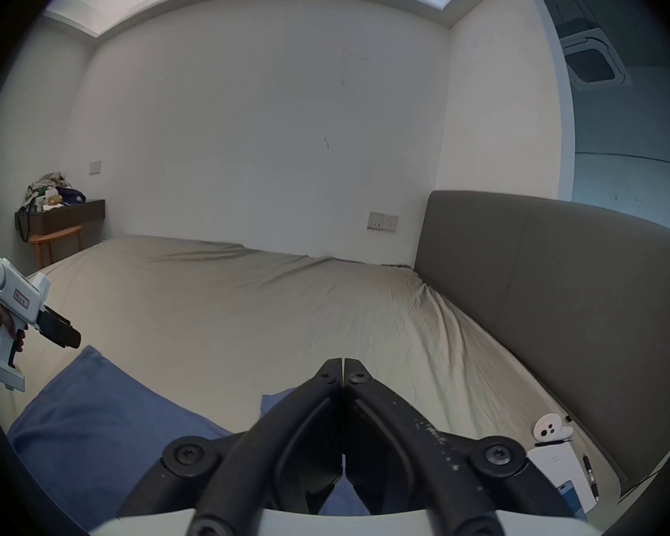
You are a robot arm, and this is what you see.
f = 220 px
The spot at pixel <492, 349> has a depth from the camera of 56.3 centimeters.
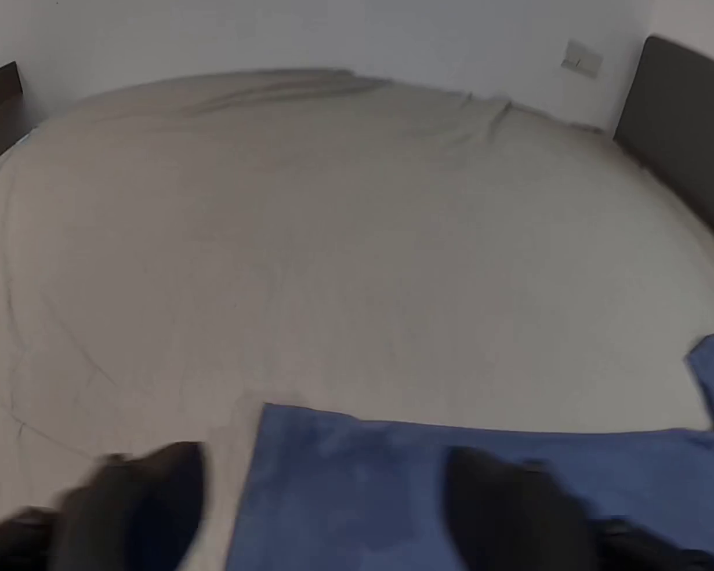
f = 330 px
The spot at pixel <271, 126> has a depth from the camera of 51.1 centimeters.
